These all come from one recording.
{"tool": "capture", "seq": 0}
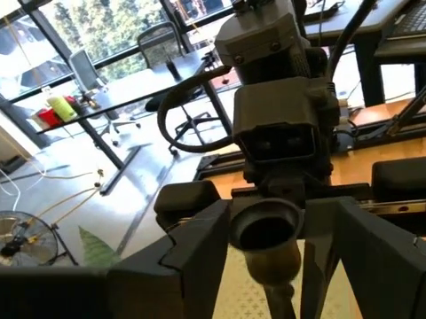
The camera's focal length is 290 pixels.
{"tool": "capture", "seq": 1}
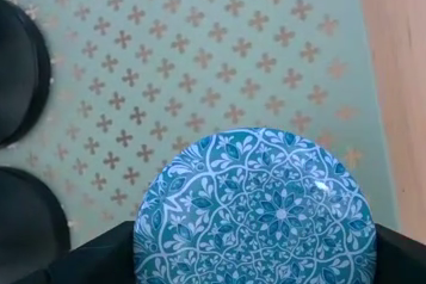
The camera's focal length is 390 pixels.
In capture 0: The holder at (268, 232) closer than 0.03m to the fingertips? yep
